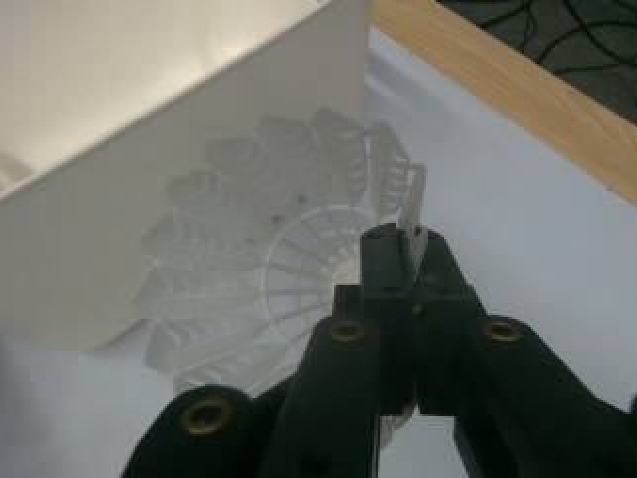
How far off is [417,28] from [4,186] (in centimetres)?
37.5

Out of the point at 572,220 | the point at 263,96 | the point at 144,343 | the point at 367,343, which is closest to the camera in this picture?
the point at 367,343

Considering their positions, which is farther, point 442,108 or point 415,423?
point 442,108

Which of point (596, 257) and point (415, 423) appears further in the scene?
point (596, 257)

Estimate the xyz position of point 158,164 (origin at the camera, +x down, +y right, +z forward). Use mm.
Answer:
(-30, -64, 181)

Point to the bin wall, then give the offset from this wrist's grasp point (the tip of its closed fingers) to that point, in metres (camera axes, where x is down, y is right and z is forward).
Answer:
(134, 200), offset (-0.023, -0.094, 0.075)

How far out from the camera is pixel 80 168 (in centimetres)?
15.6

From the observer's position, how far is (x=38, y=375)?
10.46 inches

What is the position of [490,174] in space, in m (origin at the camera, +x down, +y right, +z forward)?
(-0.049, 0.131, 0.318)

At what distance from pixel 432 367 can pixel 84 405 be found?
0.25 metres

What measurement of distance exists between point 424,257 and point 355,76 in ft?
0.59

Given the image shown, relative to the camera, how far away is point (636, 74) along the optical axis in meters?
1.23

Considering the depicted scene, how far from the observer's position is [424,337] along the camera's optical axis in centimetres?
7.7

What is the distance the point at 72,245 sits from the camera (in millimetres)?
182

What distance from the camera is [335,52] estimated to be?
0.21m

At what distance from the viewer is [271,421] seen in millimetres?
66

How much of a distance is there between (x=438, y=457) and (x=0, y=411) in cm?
24.7

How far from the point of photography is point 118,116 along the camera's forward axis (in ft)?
1.15
